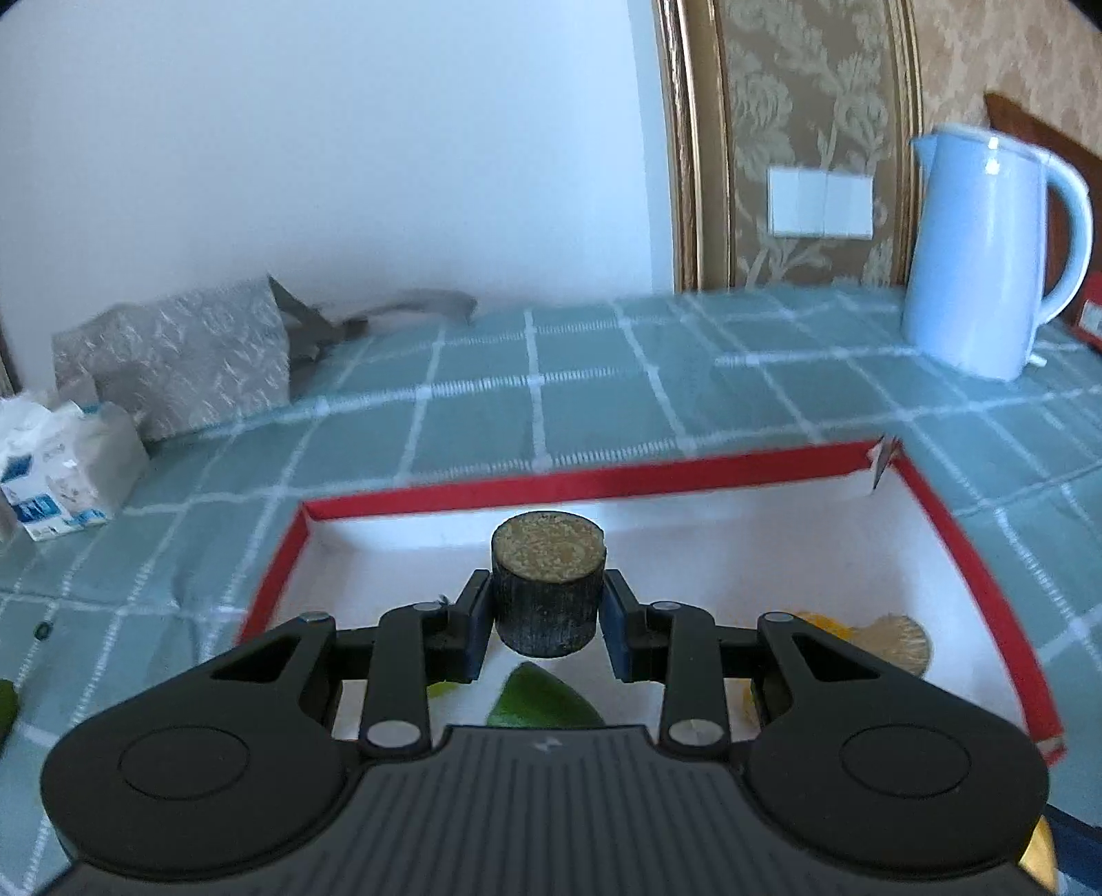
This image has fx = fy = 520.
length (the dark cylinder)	4 centimetres
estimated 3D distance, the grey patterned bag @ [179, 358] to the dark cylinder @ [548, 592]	44 centimetres
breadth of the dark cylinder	3 centimetres
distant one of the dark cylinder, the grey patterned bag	the grey patterned bag
